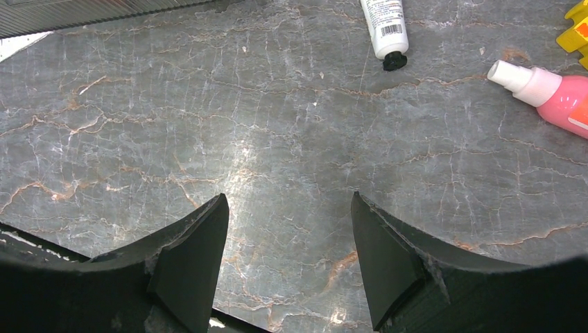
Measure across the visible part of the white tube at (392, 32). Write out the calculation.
True span: about 2.5 cm
Edge pixels: (370, 36), (406, 30)
Apparent span = sqrt((406 - 370)^2 + (36 - 30)^2) = 36 px
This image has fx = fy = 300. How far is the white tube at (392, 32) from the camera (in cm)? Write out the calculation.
Depth = focal length * true span / apparent span = 300 * 2.5 / 36 = 20.8 cm
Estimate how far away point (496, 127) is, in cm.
22.3
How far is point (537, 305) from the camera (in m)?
0.041
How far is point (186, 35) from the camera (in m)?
0.271
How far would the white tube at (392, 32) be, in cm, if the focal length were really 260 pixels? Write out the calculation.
Depth = focal length * true span / apparent span = 260 * 2.5 / 36 = 18.1 cm
